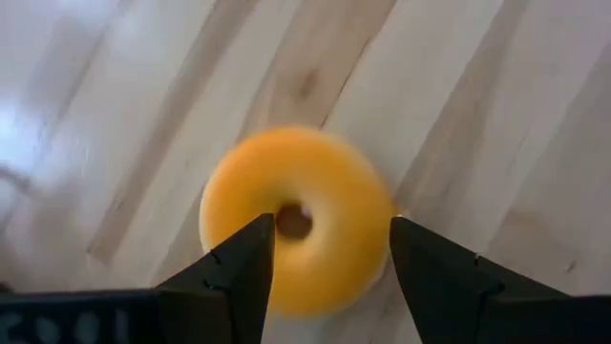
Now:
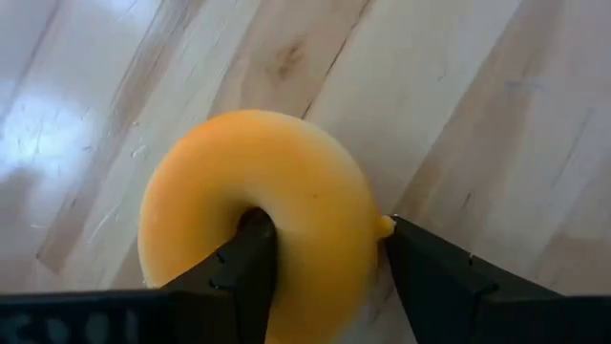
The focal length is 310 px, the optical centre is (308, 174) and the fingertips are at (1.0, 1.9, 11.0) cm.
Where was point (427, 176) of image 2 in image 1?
[416, 172]
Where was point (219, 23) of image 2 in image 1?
[249, 55]
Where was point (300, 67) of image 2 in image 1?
[317, 89]
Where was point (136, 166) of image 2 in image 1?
[179, 172]
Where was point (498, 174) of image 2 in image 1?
[464, 171]
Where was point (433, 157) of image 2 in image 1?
[421, 158]
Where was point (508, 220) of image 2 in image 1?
[472, 205]
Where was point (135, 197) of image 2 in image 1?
[177, 197]
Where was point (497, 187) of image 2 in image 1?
[464, 181]
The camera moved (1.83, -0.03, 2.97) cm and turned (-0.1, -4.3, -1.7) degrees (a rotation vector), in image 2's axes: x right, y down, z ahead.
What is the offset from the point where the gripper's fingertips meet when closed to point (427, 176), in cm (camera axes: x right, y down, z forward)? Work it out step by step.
In image 1: (416, 172)
Lens distortion: small
Without the rotation = (416, 172) rotated by (0.1, 4.3, 1.7) degrees = (443, 175)
Disparity in x = 443 - 427 = 16 px
Pixels from centre = 443 - 308 = 135 px
Depth = (focal length * move right - pixels from centre * move ahead) / disparity = (310 * 1.83 - 135 * 2.97) / 16 = (567.3 - 400.95) / 16 = 166.35 / 16 = 10.4 cm
Right of the camera = (x - centre x) * depth / focal length = (427 - 308) * 10.4 / 310 = 4.0 cm
Down from the camera = (y - centre y) * depth / focal length = (176 - 174) * 10.4 / 310 = 0.1 cm
Offset = (right, down, depth) - fingertips = (4.0, 0.1, 10.4) - (1.0, 1.9, 11.0) = (3.0, -1.8, -0.6) cm
Between the fingers? no
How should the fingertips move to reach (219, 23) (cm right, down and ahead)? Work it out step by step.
In image 1: (249, 55)
Lens distortion: small
Without the rotation = (249, 55) rotated by (0.1, 4.3, 1.7) degrees = (276, 54)
Disparity in x = 276 - 219 = 57 px
Pixels from centre = 276 - 308 = -32 px
Depth = (focal length * move right - pixels from centre * move ahead) / disparity = (310 * 1.83 - (-32) * 2.97) / 57 = (567.3 - (-95.04)) / 57 = 662.34 / 57 = 11.6 cm
Right of the camera = (x - centre x) * depth / focal length = (219 - 308) * 11.6 / 310 = -3.3 cm
Down from the camera = (y - centre y) * depth / focal length = (23 - 174) * 11.6 / 310 = -5.7 cm
Offset = (right, down, depth) - fingertips = (-3.3, -5.7, 11.6) - (1.0, 1.9, 11.0) = (-4.3, -7.6, 0.6) cm
Between the fingers? no
